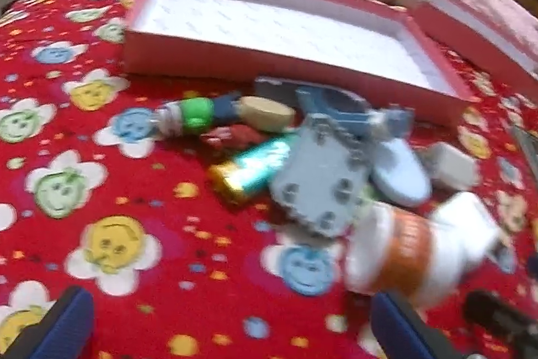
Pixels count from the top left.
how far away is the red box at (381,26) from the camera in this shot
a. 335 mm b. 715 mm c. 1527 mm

a.

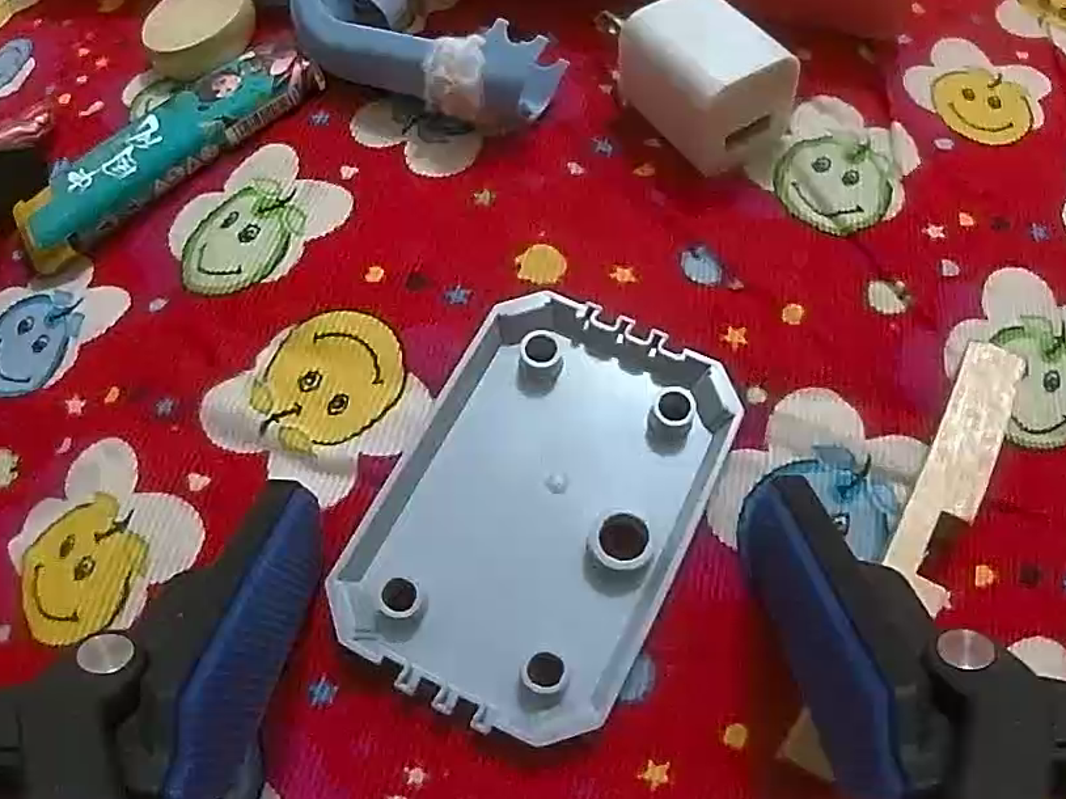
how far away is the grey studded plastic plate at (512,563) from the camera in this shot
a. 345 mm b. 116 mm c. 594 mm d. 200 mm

b.

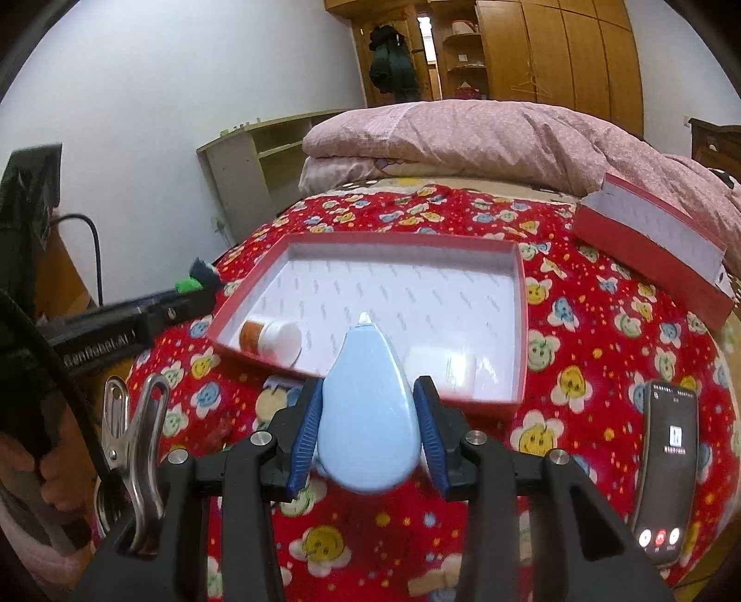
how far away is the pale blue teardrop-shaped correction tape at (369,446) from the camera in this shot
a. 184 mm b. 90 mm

b.

